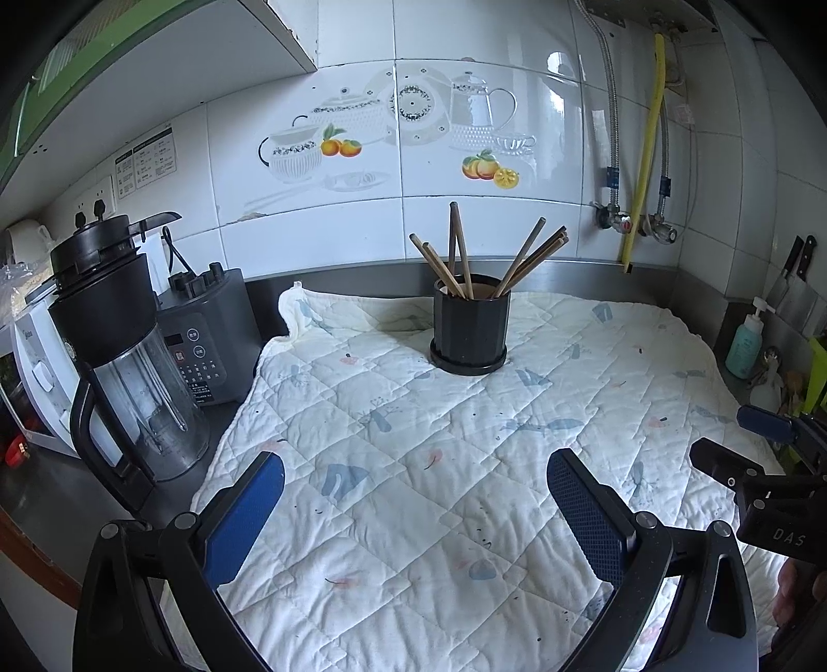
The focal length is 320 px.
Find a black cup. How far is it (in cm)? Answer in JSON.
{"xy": [469, 330], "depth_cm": 39.8}
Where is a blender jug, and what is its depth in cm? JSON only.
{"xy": [150, 434], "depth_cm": 26.1}
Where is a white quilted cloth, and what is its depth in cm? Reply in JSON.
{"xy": [417, 542], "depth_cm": 23.1}
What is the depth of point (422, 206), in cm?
47.4
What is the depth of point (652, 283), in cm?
53.9
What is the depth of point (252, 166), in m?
0.403
